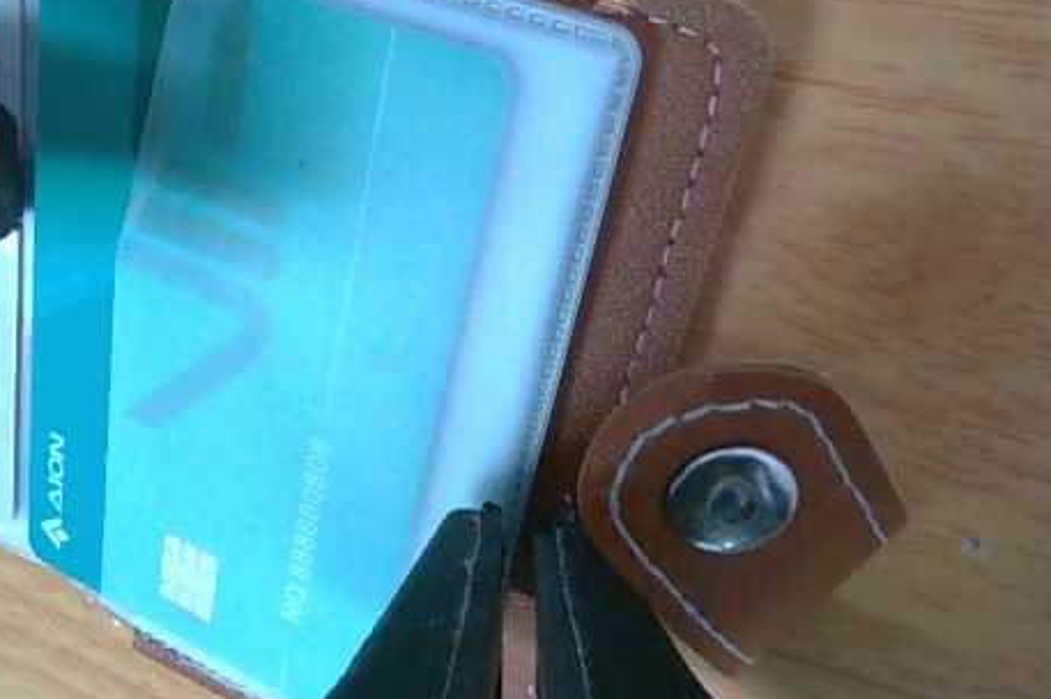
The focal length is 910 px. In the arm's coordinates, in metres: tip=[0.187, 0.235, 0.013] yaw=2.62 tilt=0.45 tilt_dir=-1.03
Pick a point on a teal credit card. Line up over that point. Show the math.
Teal credit card: at (267, 162)
Going straight down, the gripper lands at: (518, 557)
Offset right in the image ≈ -0.026 m
Offset up in the image ≈ 0.041 m
Image right, in the arm's axes = (cos(yaw), sin(yaw)) = (cos(2.62), sin(2.62)) = (-0.867, 0.498)
Image up, in the arm's axes = (-sin(yaw), cos(yaw)) = (-0.498, -0.867)
Move = offset right · image right + offset up · image up = -0.026 · (-0.867, 0.498) + 0.041 · (-0.498, -0.867) = (0.002, -0.048) m
New position = tip + move = (0.187, 0.235) + (0.002, -0.048) = (0.189, 0.187) m
Distance to move = √(0.002² + (-0.048)²) = 0.048 m
Lined up before the move (within 0.02 m)? 0.048 ≥ 0.02, so no
